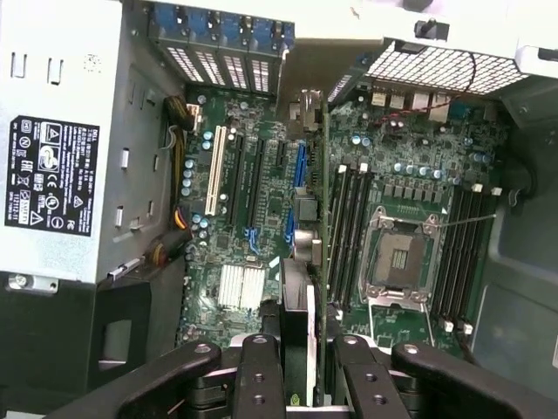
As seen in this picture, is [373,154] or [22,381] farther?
[373,154]

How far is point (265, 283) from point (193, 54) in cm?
21.9

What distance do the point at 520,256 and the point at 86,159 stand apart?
14.28 inches

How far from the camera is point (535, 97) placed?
0.855ft

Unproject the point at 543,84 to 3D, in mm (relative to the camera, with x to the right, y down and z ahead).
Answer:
(193, -94, 247)

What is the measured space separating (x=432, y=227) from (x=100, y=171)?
30.6cm

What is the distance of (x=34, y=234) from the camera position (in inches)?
7.84

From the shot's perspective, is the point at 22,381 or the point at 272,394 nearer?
the point at 272,394

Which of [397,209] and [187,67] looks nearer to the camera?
[187,67]

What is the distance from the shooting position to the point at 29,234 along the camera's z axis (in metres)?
0.199

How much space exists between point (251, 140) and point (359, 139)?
0.106m

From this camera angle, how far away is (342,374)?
92mm

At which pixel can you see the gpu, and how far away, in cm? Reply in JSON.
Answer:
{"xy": [299, 323], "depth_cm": 11.7}

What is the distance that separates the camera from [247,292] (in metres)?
0.349

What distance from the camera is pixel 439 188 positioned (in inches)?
13.75

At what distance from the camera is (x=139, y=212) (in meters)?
0.261

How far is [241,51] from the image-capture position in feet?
0.753

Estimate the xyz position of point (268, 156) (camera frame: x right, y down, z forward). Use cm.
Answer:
(-1.0, -5.7, 34.2)
